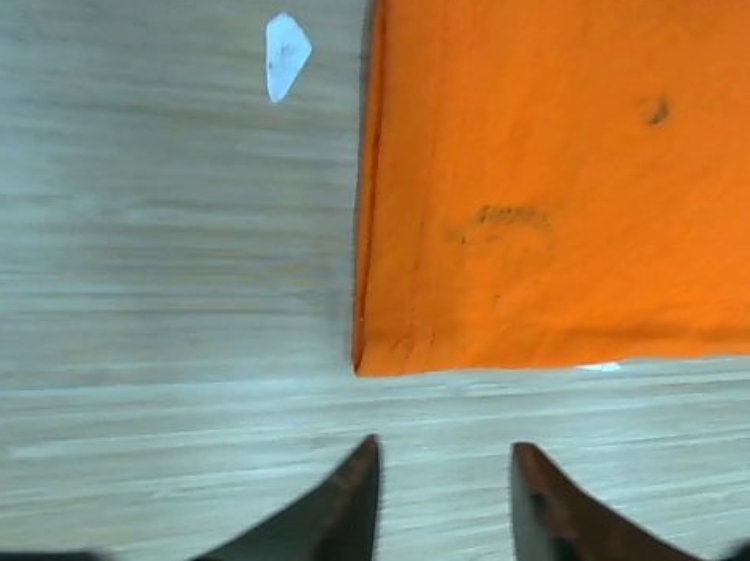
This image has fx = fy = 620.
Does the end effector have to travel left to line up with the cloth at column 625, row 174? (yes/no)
no
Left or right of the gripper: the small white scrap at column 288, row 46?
left
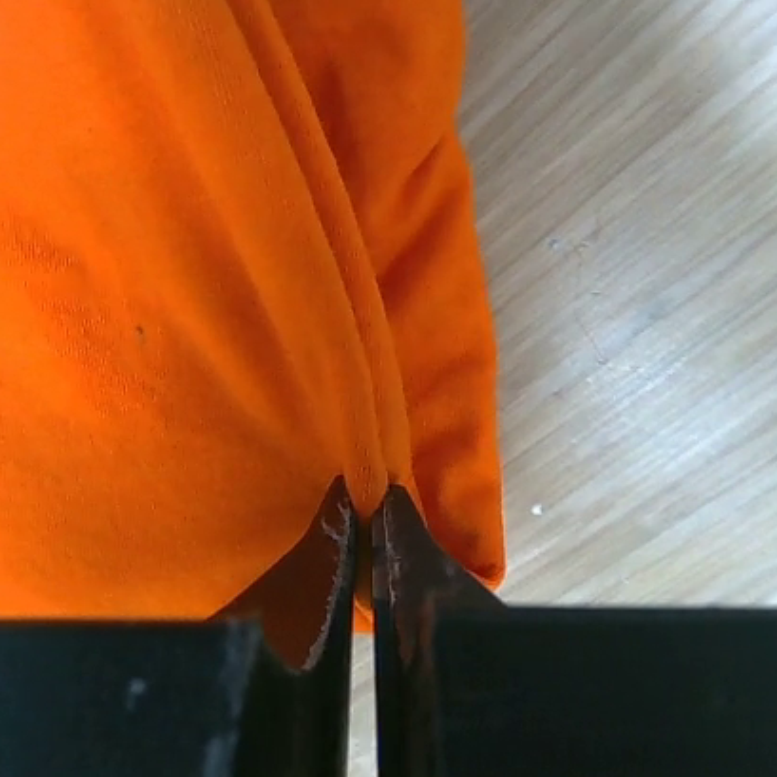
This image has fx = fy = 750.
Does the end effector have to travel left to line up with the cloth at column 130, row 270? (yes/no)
yes
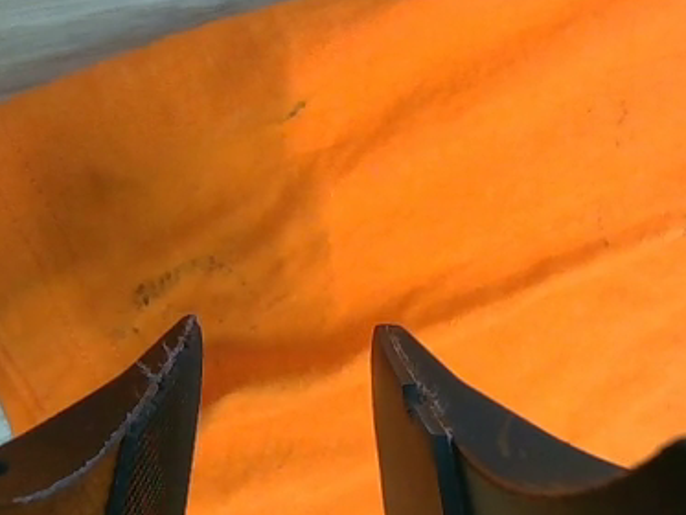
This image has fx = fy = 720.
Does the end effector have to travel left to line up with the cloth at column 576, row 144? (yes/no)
no
